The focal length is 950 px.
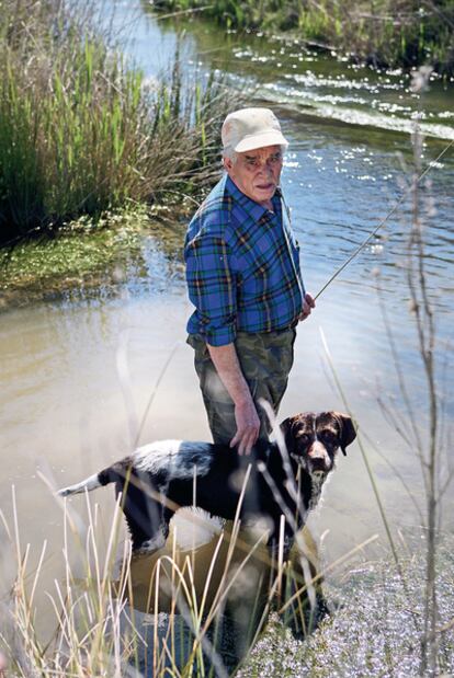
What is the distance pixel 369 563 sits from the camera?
12.4 ft

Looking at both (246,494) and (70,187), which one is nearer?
(246,494)

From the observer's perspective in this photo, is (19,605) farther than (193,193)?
No

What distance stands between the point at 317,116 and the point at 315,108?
31 cm

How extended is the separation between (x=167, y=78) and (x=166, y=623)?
6166 mm

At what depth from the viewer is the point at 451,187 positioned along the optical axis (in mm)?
8742

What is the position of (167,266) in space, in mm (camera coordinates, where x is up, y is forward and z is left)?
(532, 6957, 439)

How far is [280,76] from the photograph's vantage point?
13070 millimetres

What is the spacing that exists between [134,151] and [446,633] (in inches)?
207

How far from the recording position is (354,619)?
343 cm

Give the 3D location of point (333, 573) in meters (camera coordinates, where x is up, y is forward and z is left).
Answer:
(-0.92, 3.70, -0.42)

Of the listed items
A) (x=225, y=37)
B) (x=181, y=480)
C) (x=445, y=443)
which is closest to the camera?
(x=181, y=480)

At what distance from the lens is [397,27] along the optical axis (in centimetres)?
1354

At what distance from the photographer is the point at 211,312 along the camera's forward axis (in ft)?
11.1

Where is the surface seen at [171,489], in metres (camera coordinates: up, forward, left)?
(-0.57, 3.60, 0.21)

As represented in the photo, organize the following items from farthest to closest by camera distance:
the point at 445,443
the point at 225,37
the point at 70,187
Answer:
1. the point at 225,37
2. the point at 70,187
3. the point at 445,443

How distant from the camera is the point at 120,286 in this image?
21.7 feet

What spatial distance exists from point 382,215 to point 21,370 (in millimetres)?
3872

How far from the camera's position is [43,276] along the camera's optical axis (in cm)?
666

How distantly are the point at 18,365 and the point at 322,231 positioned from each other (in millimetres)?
3192

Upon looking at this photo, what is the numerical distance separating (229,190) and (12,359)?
2.52m

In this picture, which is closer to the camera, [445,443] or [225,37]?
[445,443]

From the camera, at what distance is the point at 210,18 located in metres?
17.6
